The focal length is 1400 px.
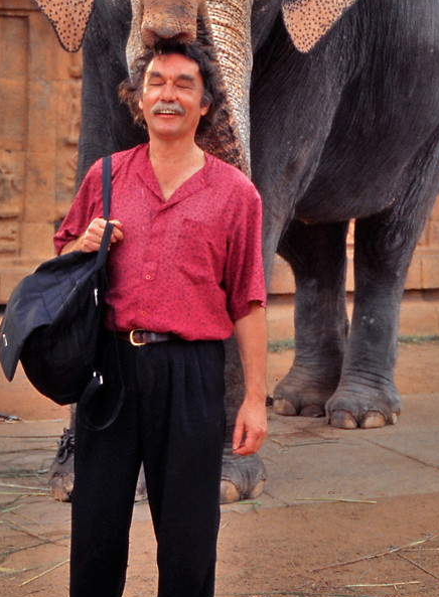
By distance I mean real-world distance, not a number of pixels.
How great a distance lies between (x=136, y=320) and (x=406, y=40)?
2791 millimetres

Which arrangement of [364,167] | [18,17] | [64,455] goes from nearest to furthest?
[64,455], [364,167], [18,17]

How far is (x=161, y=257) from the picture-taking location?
117 inches

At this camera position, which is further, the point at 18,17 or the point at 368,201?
the point at 18,17

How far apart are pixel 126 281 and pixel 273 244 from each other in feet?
5.70

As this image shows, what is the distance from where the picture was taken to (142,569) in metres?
3.93

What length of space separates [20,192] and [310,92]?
11.4 feet

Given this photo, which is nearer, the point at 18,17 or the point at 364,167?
the point at 364,167

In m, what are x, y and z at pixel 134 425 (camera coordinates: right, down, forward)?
(-0.18, 0.27, 3.01)

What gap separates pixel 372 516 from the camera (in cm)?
450

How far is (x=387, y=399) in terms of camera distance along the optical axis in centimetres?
591

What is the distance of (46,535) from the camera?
13.7ft

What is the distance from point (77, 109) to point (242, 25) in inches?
166

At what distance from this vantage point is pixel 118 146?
4626 millimetres

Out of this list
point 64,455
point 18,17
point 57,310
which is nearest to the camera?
point 57,310

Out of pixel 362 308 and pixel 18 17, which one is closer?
pixel 362 308

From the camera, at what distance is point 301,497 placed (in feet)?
15.3

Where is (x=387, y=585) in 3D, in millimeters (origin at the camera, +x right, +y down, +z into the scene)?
(455, 779, 3848)

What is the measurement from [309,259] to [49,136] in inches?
89.7

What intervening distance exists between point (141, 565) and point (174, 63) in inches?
63.1

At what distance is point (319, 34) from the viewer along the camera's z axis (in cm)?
448

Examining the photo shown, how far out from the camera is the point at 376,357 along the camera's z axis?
6.01m

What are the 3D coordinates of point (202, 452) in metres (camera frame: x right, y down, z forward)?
(-0.04, 0.33, 2.98)
